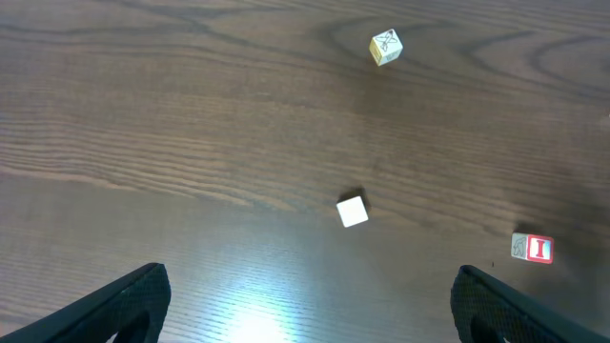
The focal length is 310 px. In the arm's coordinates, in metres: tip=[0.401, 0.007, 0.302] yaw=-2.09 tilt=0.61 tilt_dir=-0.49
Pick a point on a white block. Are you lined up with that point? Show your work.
White block: pixel (353, 211)
Spot straight below the gripper: (311, 234)
Gap right in the image ≈ 0.051 m
Gap up in the image ≈ 0.029 m
Image right, in the arm's axes = (cos(yaw), sin(yaw)) = (cos(-2.09), sin(-2.09)) = (-0.496, -0.868)
Image up, in the arm's axes = (-sin(yaw), cos(yaw)) = (0.868, -0.496)
Move = gap right · image right + gap up · image up = 0.051 · (-0.496, -0.868) + 0.029 · (0.868, -0.496) = (0.000, -0.059) m
New position = tip + move = (0.401, 0.007) + (0.000, -0.059) = (0.401, -0.052) m
Length of the move = √(0.000² + (-0.059)²) = 0.059 m
Lined up (within 0.02 m)? 0.059 ≥ 0.02, so no
